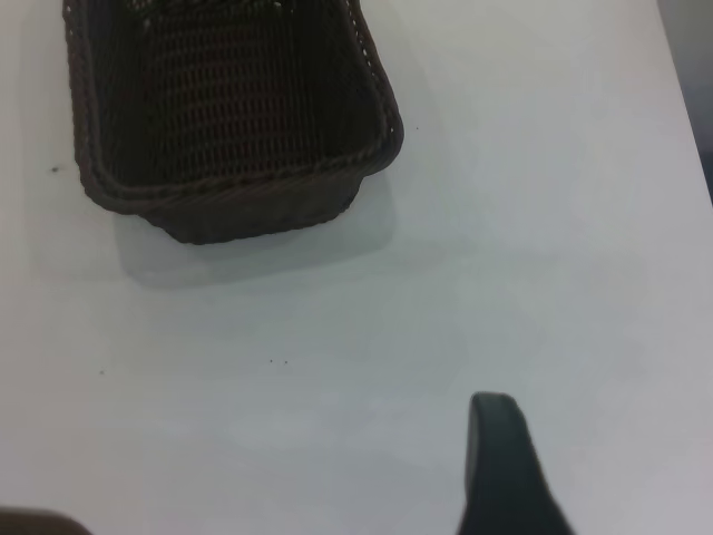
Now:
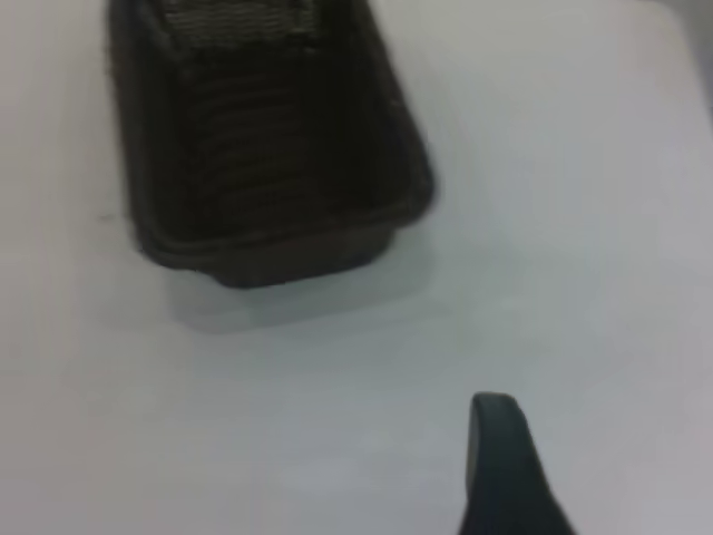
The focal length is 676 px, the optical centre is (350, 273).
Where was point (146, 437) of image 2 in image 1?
[92, 392]
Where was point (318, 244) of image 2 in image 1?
[277, 193]
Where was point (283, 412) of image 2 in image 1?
[238, 370]
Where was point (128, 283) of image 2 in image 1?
[78, 235]
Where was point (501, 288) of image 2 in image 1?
[465, 250]
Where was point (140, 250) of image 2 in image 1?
[87, 193]
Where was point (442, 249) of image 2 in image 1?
[407, 210]
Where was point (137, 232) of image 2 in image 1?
[85, 173]
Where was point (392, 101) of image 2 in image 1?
[358, 49]
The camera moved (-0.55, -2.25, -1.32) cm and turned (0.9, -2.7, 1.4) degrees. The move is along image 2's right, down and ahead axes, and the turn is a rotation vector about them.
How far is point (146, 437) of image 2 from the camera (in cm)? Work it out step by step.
Match in image 1: (92, 392)
Lens distortion: small
Without the rotation = (92, 392) rotated by (-0.9, 2.7, -1.4) degrees = (130, 407)
Shift in y = 407 − 437 = -30 px
Pixels from centre = 407 − 273 = 134 px
Depth = (focal length × move down − pixels from centre × move ahead) / shift = (676 × (-2.25) − 134 × (-1.32)) / (-30) = (-1521 − (-176.88)) / (-30) = -1344.12 / (-30) = 44.8 cm
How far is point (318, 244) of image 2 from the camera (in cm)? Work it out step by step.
Match in image 1: (277, 193)
Lens distortion: small
Without the rotation = (277, 193) rotated by (-0.9, 2.7, -1.4) degrees = (307, 205)
Shift in y = 205 − 244 = -39 px
Pixels from centre = 205 − 273 = -68 px
Depth = (focal length × move down − pixels from centre × move ahead) / shift = (676 × (-2.25) − (-68) × (-1.32)) / (-39) = (-1521 − 89.76) / (-39) = -1610.76 / (-39) = 41.3 cm
